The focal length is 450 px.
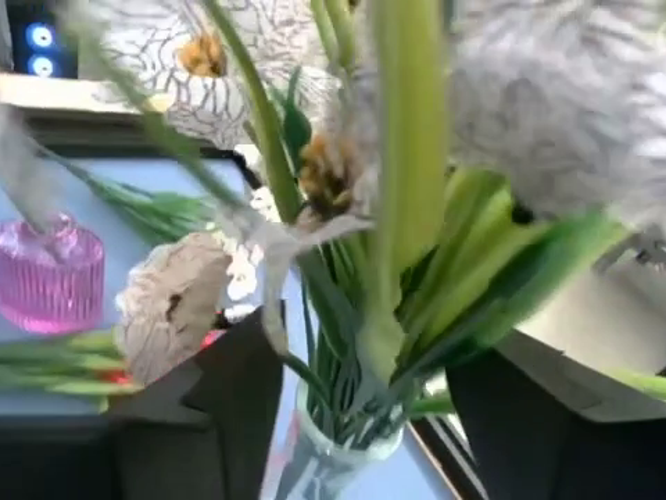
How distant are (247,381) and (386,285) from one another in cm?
2.9

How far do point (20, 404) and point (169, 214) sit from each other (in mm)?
186

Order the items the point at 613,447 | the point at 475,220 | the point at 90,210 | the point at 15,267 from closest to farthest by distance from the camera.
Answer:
the point at 613,447 < the point at 475,220 < the point at 15,267 < the point at 90,210

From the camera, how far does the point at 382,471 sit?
31.6 cm

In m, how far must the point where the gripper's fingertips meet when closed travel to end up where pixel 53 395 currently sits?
0.262

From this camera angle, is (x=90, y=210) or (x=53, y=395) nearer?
(x=53, y=395)

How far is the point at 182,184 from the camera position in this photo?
0.483m

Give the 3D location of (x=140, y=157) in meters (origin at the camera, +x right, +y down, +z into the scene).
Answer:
(-0.213, -0.102, 0.494)

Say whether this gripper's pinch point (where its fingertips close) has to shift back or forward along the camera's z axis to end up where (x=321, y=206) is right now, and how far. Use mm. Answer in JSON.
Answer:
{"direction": "back", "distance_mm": 33}

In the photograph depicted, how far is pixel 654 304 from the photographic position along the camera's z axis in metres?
2.504

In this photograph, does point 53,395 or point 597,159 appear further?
point 53,395

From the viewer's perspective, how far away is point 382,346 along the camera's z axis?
0.092 meters

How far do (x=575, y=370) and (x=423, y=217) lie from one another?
0.111ft

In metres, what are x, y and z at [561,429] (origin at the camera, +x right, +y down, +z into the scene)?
(0.032, 0.025, 0.063)

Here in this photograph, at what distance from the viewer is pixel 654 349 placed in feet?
7.073

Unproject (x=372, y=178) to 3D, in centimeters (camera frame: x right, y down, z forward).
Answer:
(0.6, -1.1, 6.9)

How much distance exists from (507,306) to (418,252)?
0.019m

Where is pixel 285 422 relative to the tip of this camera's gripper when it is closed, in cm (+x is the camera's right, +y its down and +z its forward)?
(-4.4, 10.4, 20.7)

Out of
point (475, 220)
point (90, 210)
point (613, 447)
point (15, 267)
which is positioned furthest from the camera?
point (90, 210)

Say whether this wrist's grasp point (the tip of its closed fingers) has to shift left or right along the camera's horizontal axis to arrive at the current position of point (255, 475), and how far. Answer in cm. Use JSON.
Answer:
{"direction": "left", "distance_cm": 2.3}

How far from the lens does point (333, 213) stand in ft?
0.251

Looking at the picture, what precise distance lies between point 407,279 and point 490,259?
0.049 ft

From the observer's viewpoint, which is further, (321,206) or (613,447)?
(321,206)

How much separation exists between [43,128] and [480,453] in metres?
0.523

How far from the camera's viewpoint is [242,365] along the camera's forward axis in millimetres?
71

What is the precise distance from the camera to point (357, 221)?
0.074 metres

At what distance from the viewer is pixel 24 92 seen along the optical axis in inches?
19.69
